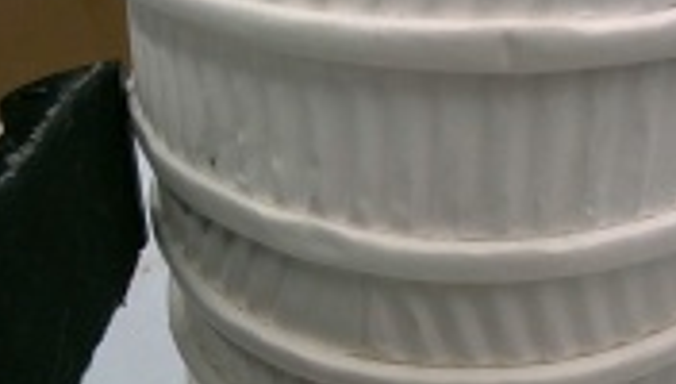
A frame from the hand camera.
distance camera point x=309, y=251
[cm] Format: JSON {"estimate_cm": 6.6}
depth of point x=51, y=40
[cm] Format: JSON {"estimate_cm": 197.6}
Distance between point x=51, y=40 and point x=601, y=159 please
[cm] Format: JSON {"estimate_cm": 206.4}
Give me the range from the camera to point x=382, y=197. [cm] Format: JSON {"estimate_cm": 6.3}
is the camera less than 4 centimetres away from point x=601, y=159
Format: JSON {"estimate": false}
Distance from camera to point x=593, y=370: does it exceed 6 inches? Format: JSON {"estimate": false}
